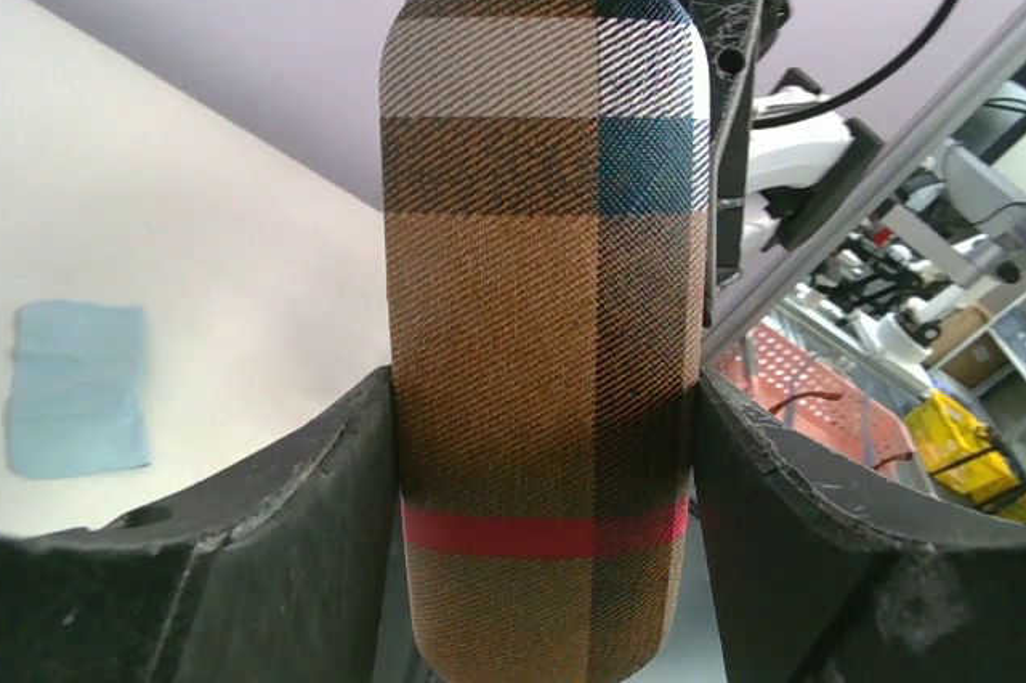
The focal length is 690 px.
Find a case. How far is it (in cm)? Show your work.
Pixel: (547, 313)
Endpoints: (390, 316), (702, 316)
Span in pixels = 702 - 390 = 312 px
True span ≈ 6.0 cm
Distance from the camera = focal length × true span / span in pixels = 690 × 6.0 / 312 = 13.3 cm
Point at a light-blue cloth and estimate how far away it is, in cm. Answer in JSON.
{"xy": [77, 392], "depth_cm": 42.4}
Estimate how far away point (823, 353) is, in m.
1.296
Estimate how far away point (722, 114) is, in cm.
19.1
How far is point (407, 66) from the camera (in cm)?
11.9
